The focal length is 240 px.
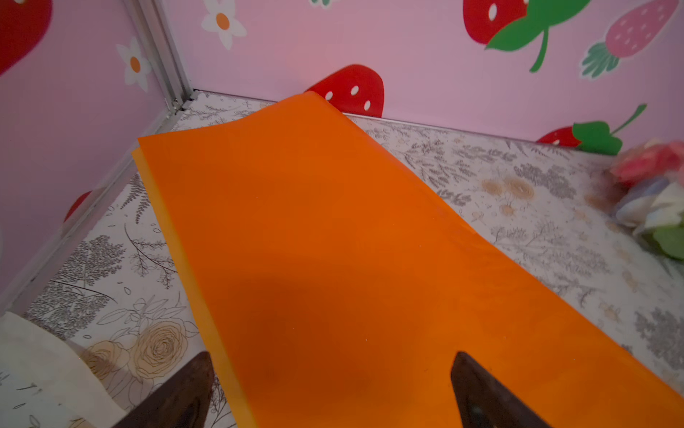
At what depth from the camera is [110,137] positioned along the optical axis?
1.002ft

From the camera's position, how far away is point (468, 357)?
87 mm

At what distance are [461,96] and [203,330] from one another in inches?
17.88

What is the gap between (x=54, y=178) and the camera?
254 mm

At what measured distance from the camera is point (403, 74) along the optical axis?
0.39 metres

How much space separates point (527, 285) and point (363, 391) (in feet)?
0.63

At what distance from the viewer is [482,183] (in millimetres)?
338

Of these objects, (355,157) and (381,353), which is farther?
(355,157)

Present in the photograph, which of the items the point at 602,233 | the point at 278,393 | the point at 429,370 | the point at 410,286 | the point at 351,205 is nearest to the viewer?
the point at 278,393

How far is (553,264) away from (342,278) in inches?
9.30

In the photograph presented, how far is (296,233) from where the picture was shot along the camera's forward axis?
0.24 meters

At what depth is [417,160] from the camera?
0.35 metres

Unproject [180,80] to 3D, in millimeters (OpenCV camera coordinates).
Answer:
(-265, -204, 398)

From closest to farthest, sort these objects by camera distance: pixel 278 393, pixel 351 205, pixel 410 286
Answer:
pixel 278 393
pixel 410 286
pixel 351 205

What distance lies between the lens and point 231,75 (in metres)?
0.40

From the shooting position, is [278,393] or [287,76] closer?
[278,393]

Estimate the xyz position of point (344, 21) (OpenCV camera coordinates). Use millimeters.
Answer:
(3, -245, 343)

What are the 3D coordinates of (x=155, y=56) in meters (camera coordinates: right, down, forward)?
(-0.286, -0.225, 0.371)

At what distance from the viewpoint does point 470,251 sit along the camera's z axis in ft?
0.85

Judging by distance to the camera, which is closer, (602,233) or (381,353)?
(381,353)

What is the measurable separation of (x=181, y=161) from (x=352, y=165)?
205 mm

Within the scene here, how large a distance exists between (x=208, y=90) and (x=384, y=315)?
0.44m

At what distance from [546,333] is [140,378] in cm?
33.2
